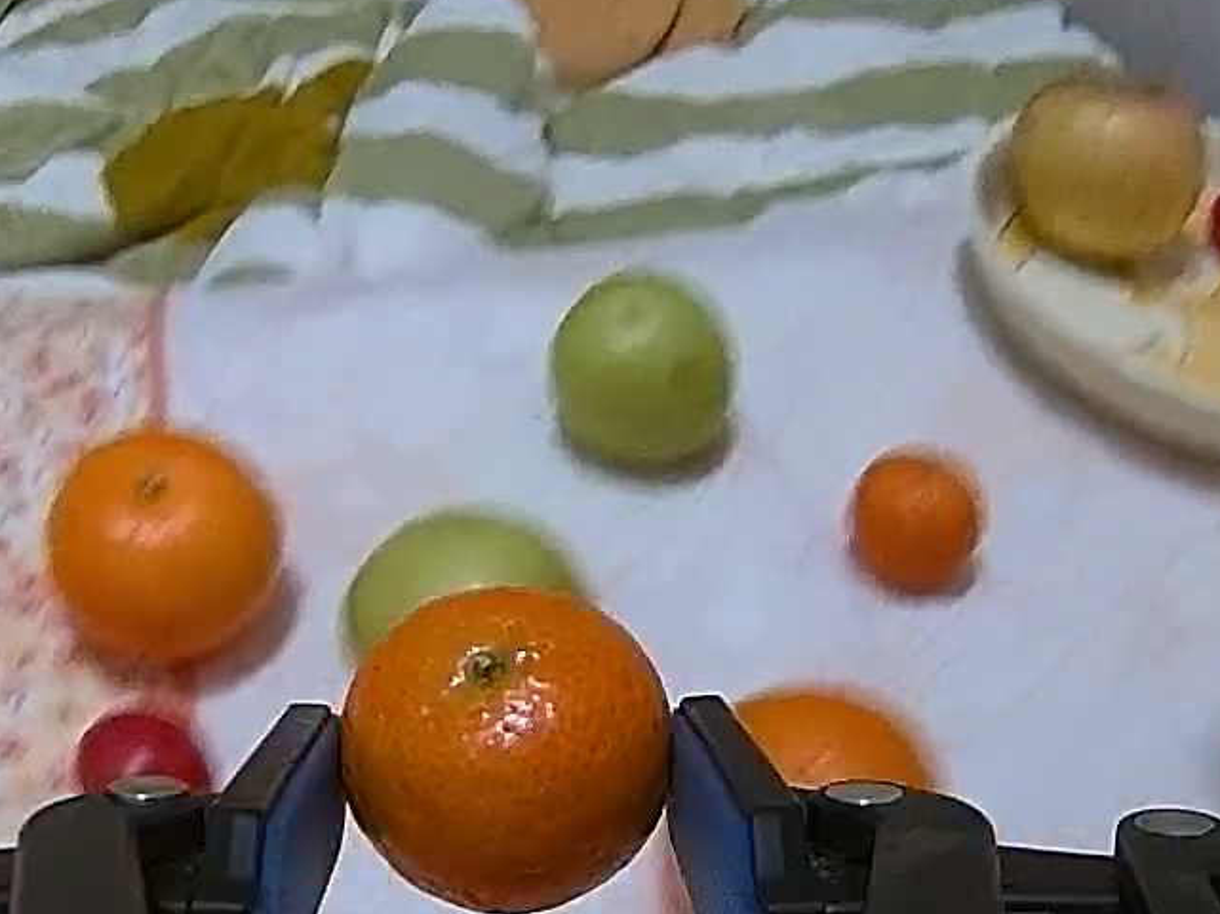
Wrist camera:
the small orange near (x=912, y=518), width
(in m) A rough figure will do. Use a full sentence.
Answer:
A gripper closing on the small orange near (x=912, y=518) needs an opening of about 0.04 m.
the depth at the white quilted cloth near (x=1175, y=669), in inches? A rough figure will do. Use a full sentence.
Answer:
The white quilted cloth near (x=1175, y=669) lies at roughly 14 in from the camera.
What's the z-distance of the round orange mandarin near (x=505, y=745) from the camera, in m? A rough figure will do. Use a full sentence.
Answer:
The distance between the lens and the round orange mandarin near (x=505, y=745) is 0.14 m.
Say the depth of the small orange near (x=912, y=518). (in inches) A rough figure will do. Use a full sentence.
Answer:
From the lens, the small orange near (x=912, y=518) is about 14 in away.
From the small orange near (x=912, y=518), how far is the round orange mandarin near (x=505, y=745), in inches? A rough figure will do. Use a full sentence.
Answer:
Going straight from the small orange near (x=912, y=518) to the round orange mandarin near (x=505, y=745) covers 9 in.
